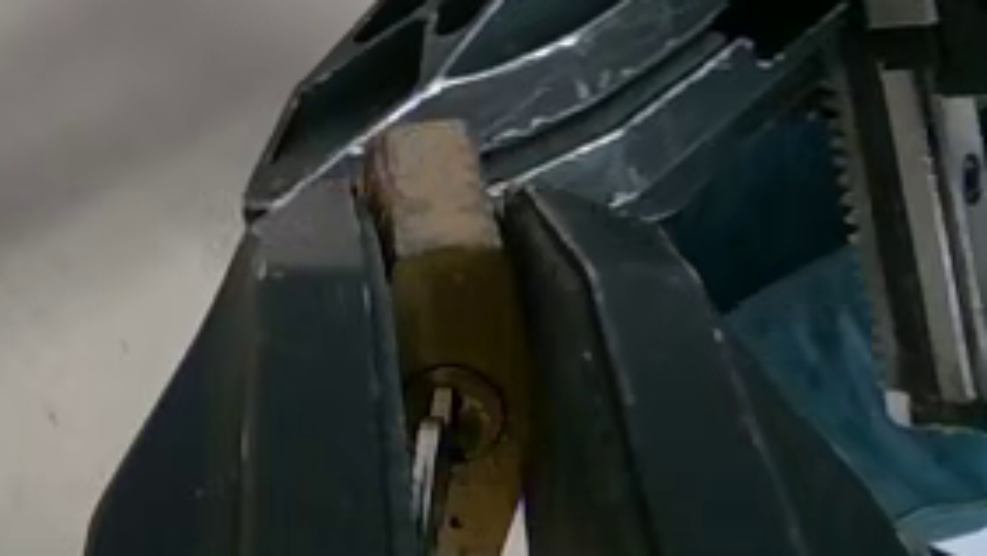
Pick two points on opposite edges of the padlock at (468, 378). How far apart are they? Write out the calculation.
Physical size ≈ 3.1 cm
Edge pixels: (420, 124), (501, 550)
Apparent size = √((501 - 420)² + (550 - 124)²) = 434 px
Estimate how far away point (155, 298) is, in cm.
25.0
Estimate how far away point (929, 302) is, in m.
0.15
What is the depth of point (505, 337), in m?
0.09
